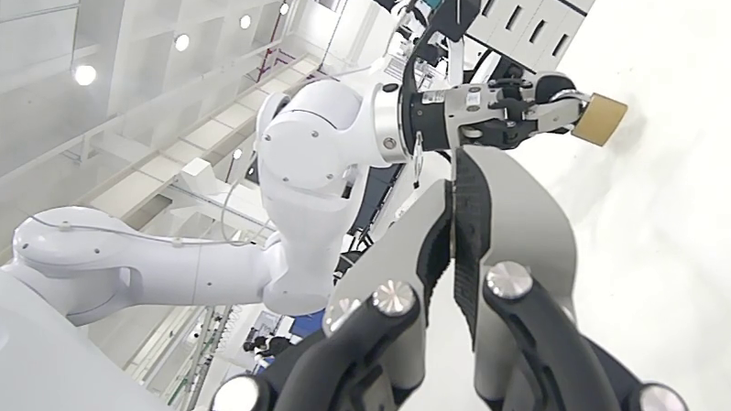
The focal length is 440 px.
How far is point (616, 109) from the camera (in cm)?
38.0
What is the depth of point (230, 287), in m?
0.539
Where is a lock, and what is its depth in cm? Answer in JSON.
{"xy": [602, 118], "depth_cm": 38.2}
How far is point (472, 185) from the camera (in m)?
0.112
